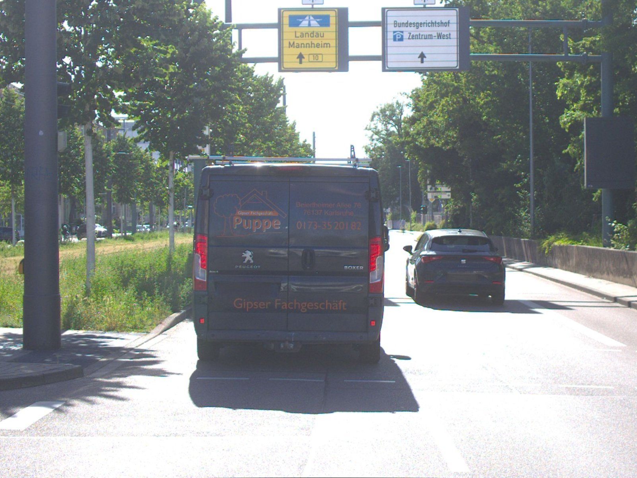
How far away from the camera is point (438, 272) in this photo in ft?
83.5

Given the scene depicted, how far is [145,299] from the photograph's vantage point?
20.8m

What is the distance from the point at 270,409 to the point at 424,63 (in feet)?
85.3

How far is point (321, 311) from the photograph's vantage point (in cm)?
1383

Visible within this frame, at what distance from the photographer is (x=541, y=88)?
53682mm

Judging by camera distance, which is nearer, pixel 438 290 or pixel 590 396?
pixel 590 396

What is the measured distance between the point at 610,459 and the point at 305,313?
5.08 meters

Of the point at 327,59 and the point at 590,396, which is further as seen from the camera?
the point at 327,59

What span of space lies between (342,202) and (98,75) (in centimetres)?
829

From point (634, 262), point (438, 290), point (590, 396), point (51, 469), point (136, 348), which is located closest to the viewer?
point (51, 469)

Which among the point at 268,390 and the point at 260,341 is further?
the point at 260,341

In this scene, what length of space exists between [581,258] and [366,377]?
88.0ft

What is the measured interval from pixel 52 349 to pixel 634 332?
362 inches

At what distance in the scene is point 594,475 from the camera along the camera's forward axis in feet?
28.2

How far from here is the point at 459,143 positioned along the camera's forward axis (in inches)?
2928

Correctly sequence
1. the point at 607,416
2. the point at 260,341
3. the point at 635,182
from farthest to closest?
the point at 635,182, the point at 260,341, the point at 607,416

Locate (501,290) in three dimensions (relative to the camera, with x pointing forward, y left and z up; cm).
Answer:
(2547, -341, -96)

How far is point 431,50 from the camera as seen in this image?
36420 mm

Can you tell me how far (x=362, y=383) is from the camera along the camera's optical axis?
1326cm

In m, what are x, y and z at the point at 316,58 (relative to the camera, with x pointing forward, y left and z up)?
(36.51, 0.06, 4.79)

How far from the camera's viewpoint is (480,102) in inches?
2488

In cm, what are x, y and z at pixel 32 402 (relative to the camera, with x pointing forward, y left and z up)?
(1151, 241, -137)

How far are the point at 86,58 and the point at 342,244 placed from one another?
8.19 metres
